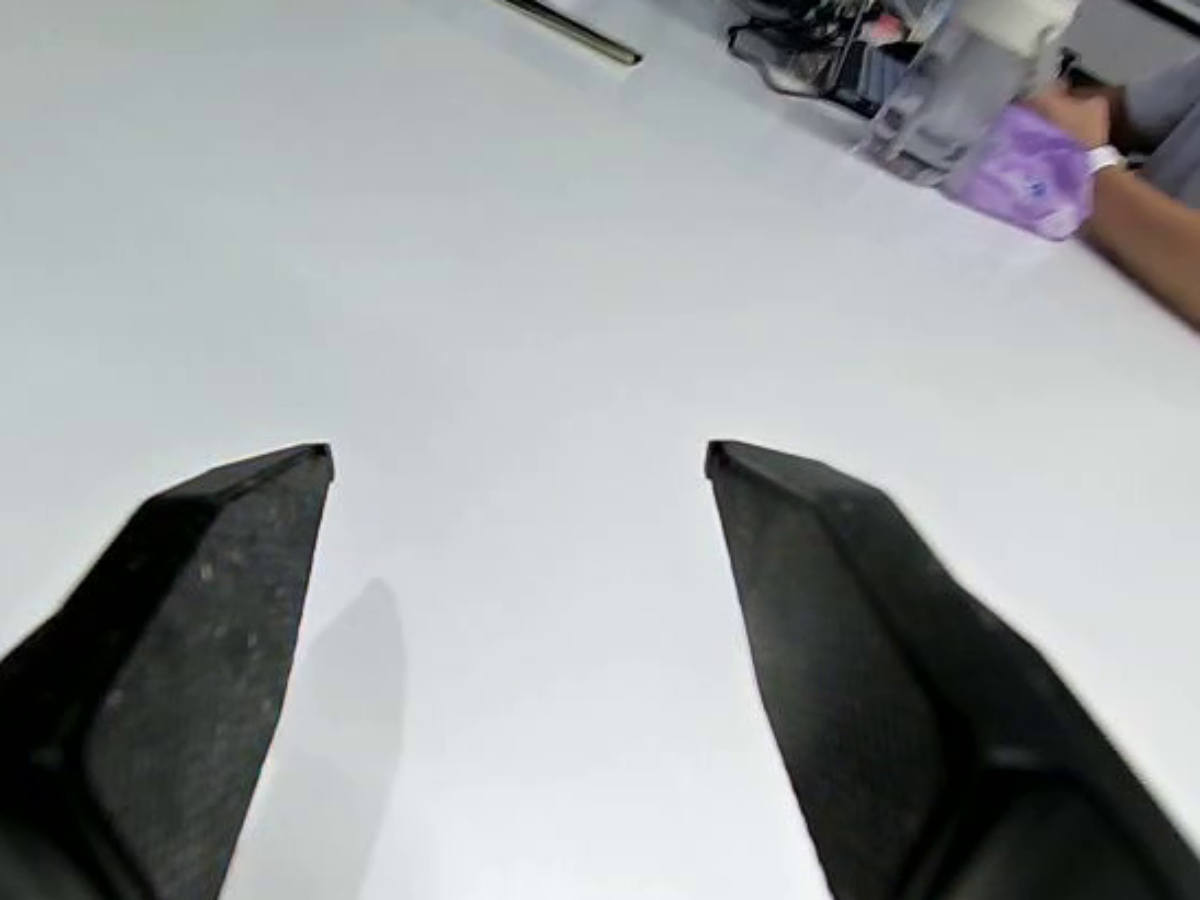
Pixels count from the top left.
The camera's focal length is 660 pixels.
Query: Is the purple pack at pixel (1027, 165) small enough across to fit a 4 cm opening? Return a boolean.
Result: False
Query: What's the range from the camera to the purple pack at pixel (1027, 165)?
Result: Roughly 58.4 cm
